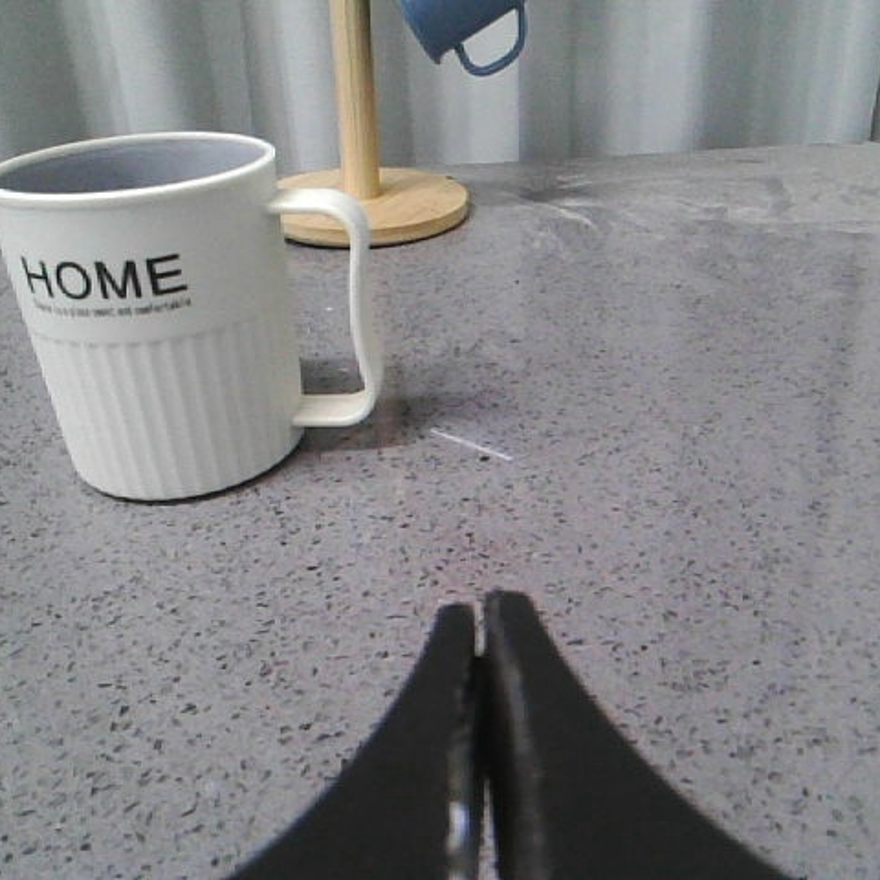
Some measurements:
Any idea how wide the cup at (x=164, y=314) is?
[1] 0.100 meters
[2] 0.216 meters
1

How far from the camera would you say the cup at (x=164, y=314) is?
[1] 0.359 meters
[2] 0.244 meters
2

